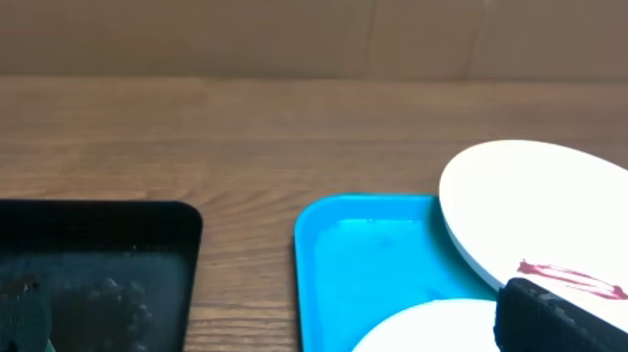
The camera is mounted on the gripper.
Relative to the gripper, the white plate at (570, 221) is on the right.
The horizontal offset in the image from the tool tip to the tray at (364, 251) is 68 mm right.
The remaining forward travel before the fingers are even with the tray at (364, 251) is 198 mm.
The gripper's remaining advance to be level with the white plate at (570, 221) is 231 mm.
